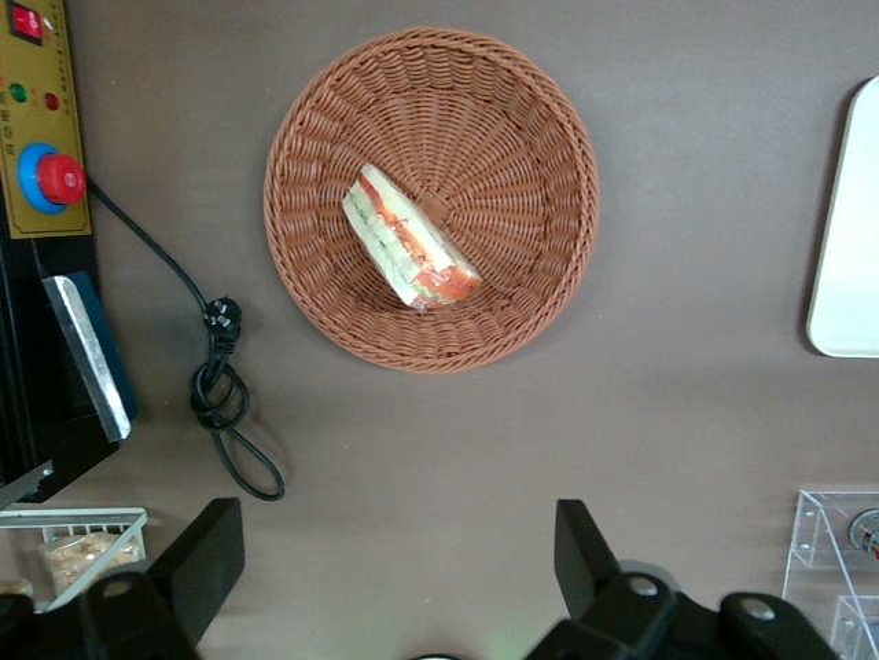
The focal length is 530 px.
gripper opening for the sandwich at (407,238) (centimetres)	6
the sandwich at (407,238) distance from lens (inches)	17
